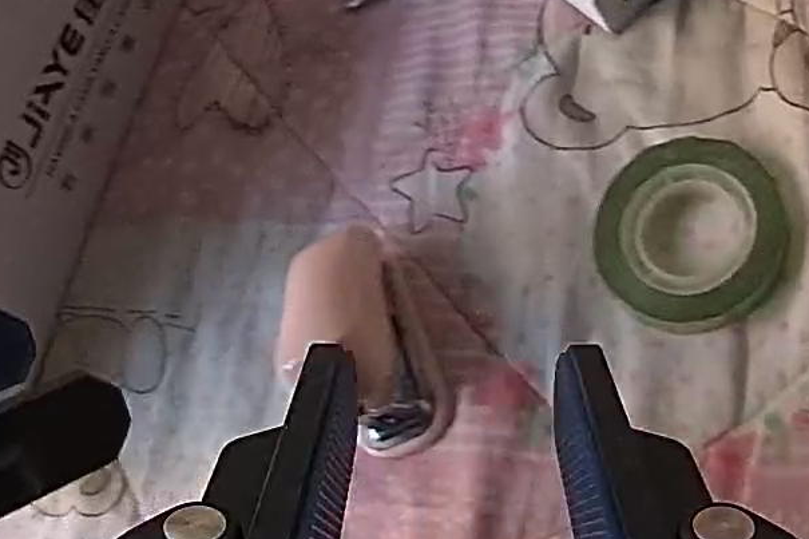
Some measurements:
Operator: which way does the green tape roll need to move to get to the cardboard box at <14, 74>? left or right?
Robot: left
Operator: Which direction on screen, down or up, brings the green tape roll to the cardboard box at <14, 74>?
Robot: up
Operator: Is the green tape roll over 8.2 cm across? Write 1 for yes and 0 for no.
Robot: 0
